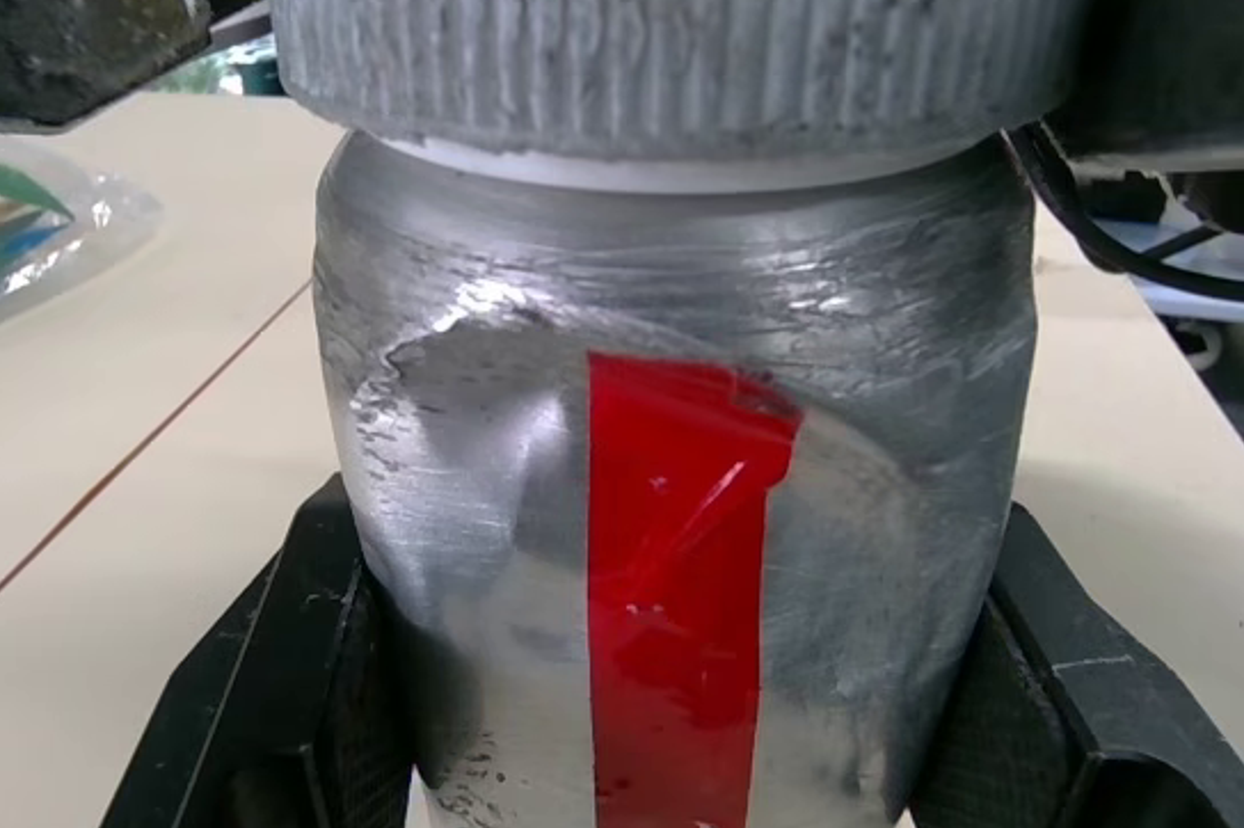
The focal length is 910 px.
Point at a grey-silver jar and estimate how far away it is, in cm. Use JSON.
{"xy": [691, 540], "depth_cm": 5.7}
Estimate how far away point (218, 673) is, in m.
0.063
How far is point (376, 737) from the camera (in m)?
0.070
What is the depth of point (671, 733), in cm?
6.3
